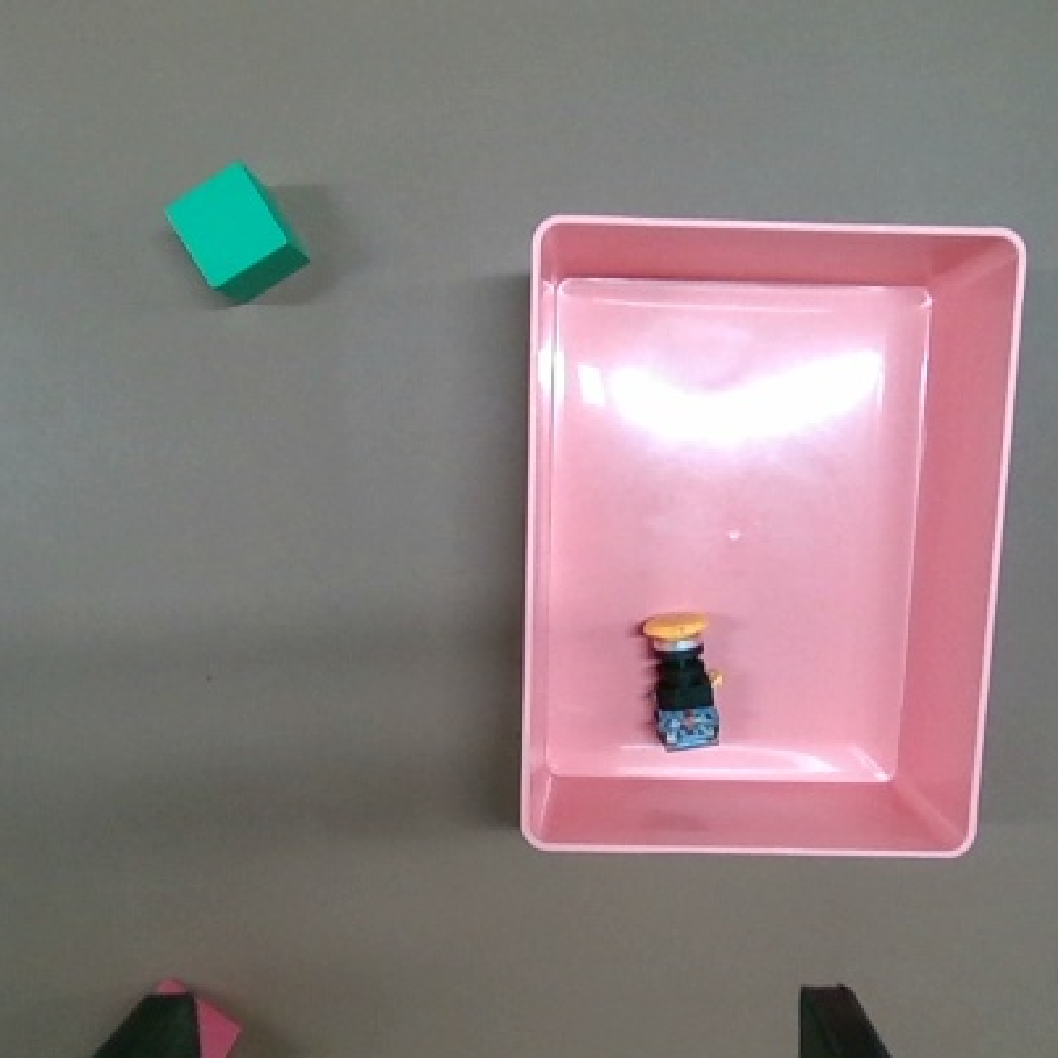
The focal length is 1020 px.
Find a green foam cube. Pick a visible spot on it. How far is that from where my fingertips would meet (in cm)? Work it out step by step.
Where the fingertips would meet: at (500, 1004), depth ≈ 16.4 cm
Green foam cube: at (242, 248), depth ≈ 53.7 cm
Ahead = object depth - fingertip depth = 53.7 - 16.4 = 37.3 cm
Right of the fingertips ≈ -16.2 cm
Down from the fingertips ≈ -26.5 cm
Straight-line distance = sqrt(ahead^2 + right^2 + down^2) = sqrt(37.3^2 + (-16.2)^2 + (-26.5)^2) = 48.5 cm
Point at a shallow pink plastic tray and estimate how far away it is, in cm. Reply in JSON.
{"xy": [775, 400], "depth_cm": 59.7}
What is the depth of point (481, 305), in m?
0.59
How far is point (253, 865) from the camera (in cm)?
64.8
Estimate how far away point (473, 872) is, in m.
0.65
